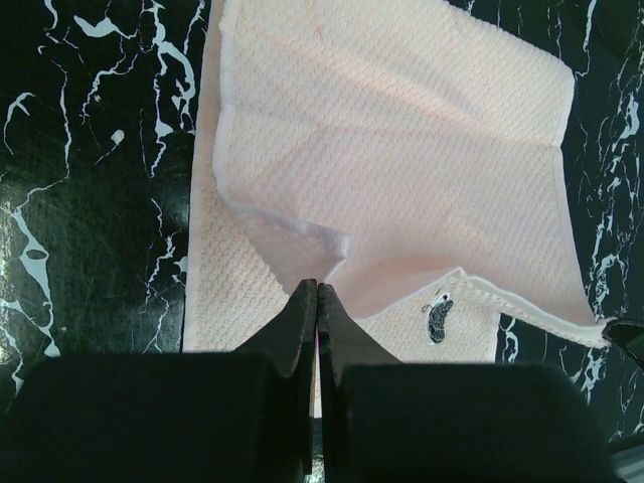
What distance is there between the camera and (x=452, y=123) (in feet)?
0.888

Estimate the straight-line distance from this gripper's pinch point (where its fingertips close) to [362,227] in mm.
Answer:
104

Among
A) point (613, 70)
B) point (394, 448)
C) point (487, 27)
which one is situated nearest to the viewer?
point (394, 448)

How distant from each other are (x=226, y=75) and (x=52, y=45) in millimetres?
76

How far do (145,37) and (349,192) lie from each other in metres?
0.133

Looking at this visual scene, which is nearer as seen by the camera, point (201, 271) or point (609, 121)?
point (201, 271)

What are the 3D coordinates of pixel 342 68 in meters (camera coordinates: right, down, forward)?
(0.011, -0.103, 0.229)

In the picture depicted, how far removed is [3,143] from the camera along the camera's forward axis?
0.167 meters

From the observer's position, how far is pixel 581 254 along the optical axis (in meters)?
0.366

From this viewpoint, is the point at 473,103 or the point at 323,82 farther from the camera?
the point at 473,103

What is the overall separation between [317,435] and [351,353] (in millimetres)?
26

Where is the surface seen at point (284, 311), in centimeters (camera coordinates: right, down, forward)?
(-1.1, 1.9, 11.1)

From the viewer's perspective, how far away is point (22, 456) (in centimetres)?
2.9

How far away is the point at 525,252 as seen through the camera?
0.925 feet

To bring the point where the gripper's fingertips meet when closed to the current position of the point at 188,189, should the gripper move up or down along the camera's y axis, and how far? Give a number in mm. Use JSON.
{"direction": "up", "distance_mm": 48}

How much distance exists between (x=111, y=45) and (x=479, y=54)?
9.14 inches

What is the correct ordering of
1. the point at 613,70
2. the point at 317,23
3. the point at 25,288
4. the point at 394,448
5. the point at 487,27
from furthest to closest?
1. the point at 613,70
2. the point at 487,27
3. the point at 317,23
4. the point at 25,288
5. the point at 394,448

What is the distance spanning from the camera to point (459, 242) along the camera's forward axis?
0.272 metres

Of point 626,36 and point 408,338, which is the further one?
point 626,36

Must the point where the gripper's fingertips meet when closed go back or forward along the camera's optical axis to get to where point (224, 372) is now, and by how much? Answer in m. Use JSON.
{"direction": "back", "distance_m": 0.116}

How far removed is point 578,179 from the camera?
1.145ft

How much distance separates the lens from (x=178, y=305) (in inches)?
8.25

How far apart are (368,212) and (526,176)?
0.460 feet

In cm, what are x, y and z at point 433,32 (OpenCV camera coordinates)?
(7.1, -13.8, 25.3)

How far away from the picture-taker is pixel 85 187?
0.183 meters

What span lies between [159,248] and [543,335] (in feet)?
1.114

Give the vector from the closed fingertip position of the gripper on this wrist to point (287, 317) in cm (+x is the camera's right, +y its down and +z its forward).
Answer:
(-0.8, 0.0, -4.2)
